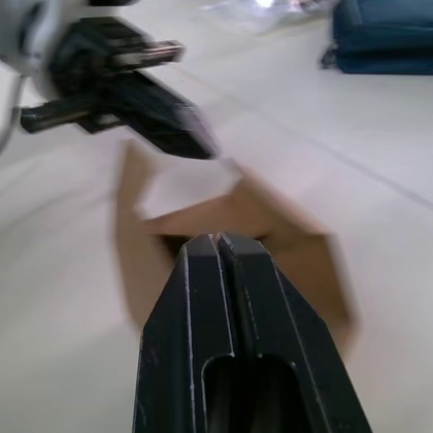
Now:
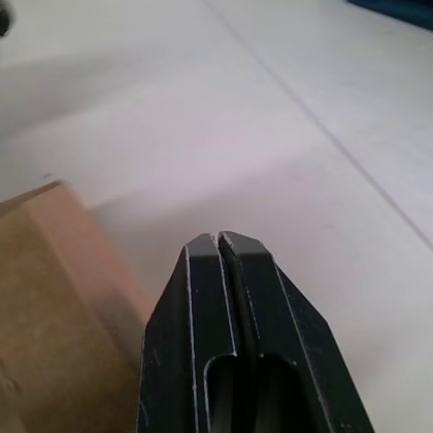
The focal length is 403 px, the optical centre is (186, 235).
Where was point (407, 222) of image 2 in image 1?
out of view
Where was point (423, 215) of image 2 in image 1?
out of view
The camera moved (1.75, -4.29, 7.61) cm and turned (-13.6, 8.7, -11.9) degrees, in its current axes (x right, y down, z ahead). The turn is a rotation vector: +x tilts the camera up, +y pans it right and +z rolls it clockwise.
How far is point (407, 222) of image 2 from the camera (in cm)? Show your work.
Same point in image 1: out of view, so can't triangulate
Depth by eye ≈ 22.2 cm
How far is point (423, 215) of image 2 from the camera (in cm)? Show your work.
Same point in image 1: out of view, so can't triangulate
Depth by eye ≈ 22.6 cm
